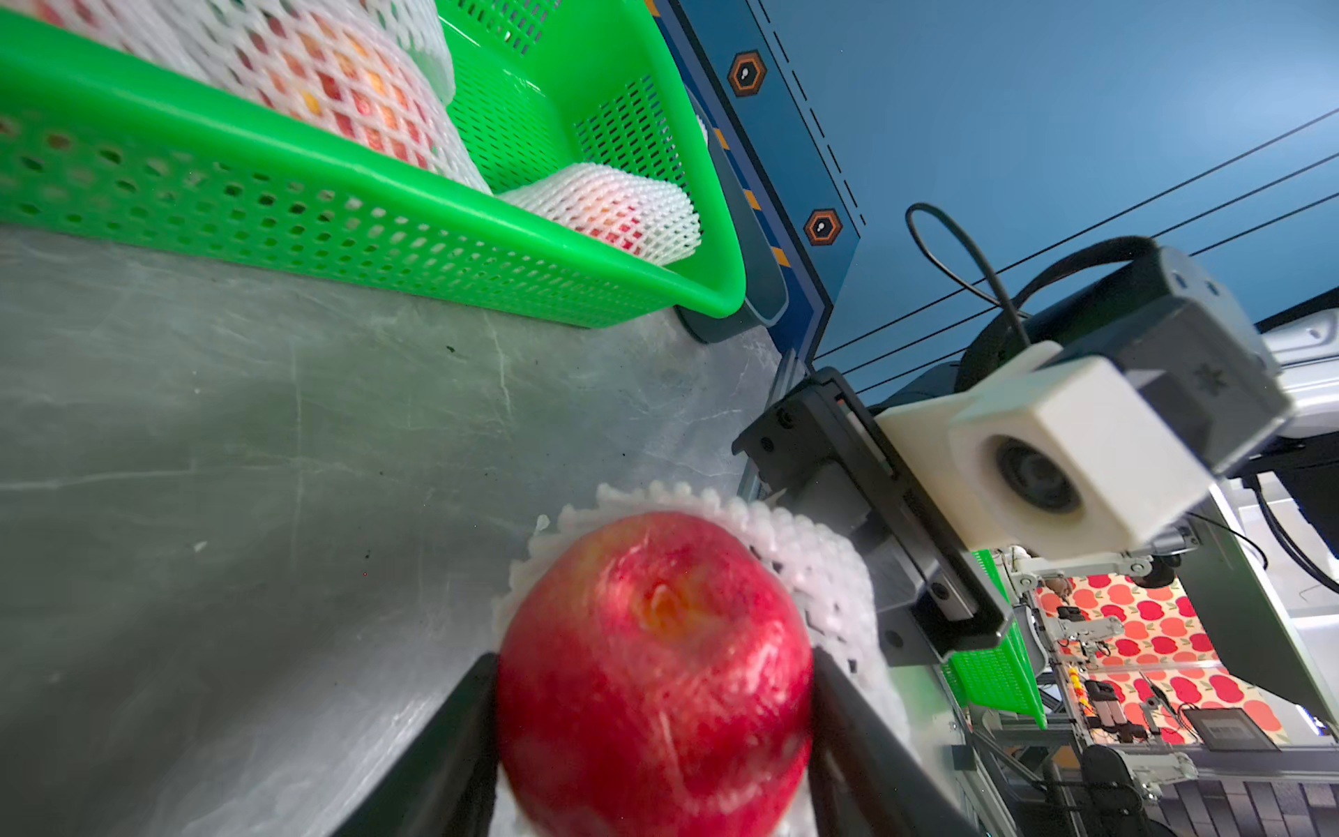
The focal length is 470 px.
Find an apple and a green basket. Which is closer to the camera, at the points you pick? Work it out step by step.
Apple: pixel (657, 658), depth ≈ 7.3 cm
Green basket: pixel (593, 71), depth ≈ 35.4 cm
Compare the depths: 7.3 < 35.4
Answer: apple
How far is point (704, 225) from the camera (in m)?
0.318
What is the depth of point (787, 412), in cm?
17.1
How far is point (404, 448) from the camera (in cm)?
19.7
